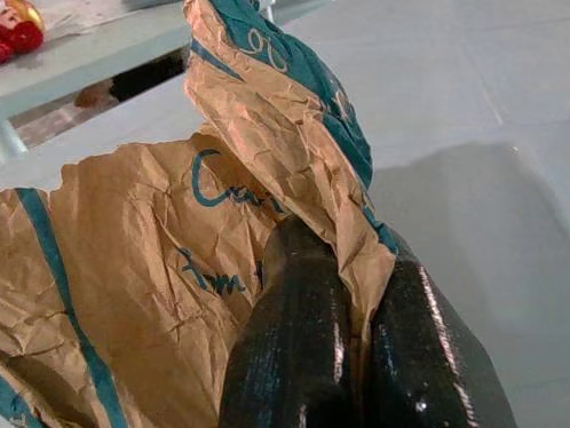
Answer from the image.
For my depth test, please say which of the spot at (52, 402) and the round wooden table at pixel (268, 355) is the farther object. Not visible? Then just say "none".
none

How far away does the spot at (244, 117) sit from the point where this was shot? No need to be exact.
Depth: 4 in.

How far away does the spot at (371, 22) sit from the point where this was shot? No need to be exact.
Roughly 13 in from the viewpoint.

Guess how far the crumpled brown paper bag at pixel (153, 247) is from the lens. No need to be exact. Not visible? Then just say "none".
The crumpled brown paper bag at pixel (153, 247) sits about 4 in away.

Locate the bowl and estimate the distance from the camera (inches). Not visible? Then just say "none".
none

